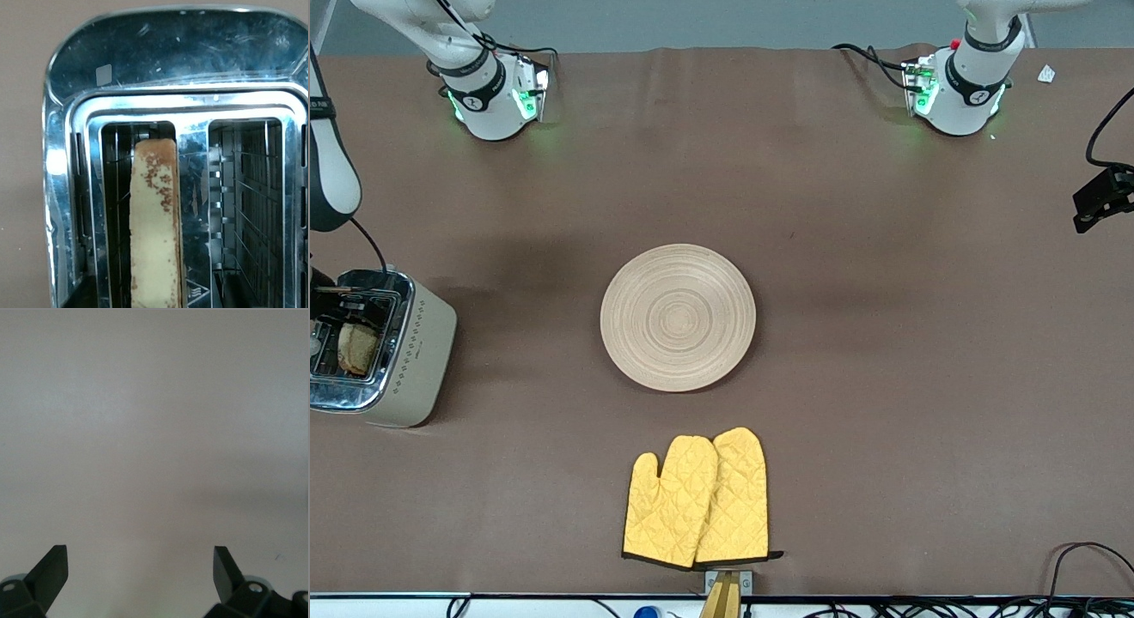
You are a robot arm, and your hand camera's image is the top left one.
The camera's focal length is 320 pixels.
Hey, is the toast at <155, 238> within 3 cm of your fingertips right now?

No.

